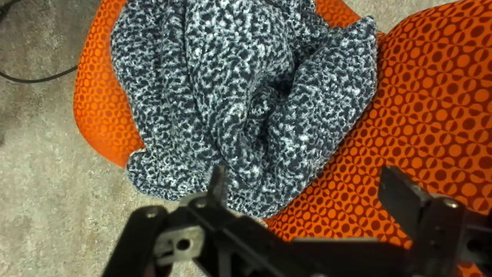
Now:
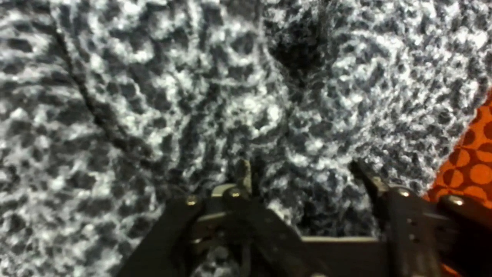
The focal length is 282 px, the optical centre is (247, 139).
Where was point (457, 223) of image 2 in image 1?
on the gripper
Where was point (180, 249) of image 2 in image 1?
on the gripper
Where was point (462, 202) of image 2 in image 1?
on the gripper
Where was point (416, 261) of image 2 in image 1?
on the gripper
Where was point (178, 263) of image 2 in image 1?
on the gripper
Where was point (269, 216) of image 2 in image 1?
on the gripper
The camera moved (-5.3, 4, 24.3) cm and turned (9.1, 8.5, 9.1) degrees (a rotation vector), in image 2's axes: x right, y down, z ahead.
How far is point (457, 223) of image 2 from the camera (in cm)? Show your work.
Match in image 1: it moves with the camera, so can't triangulate
Estimated depth ~ 11.0 cm
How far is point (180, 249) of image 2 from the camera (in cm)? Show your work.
Match in image 1: it moves with the camera, so can't triangulate
Estimated depth ~ 9.4 cm
